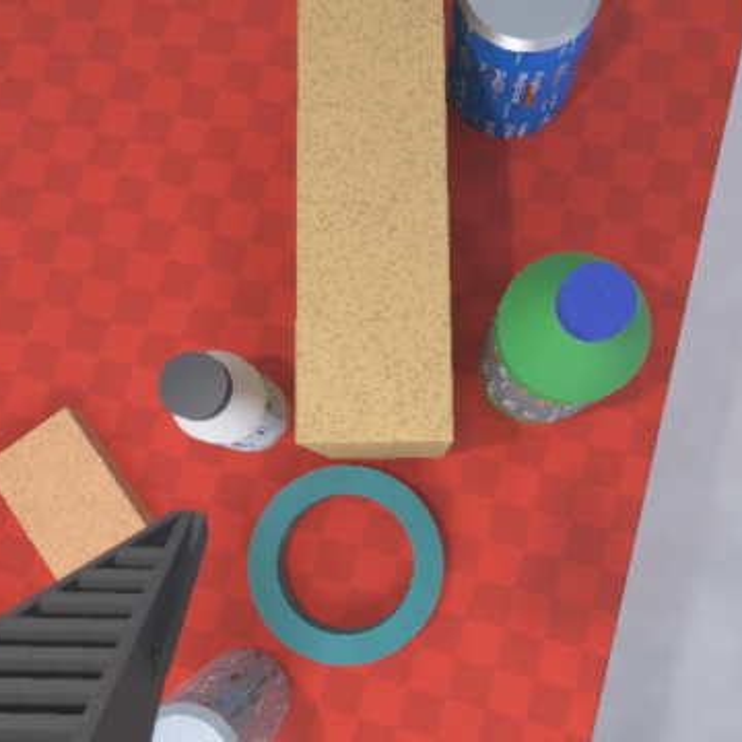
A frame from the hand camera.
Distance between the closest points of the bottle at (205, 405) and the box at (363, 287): 2.5 centimetres
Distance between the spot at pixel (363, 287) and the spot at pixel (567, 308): 8.5 centimetres
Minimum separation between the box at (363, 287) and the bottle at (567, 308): 2.3 centimetres
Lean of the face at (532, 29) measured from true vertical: 88°
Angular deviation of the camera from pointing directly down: 9°
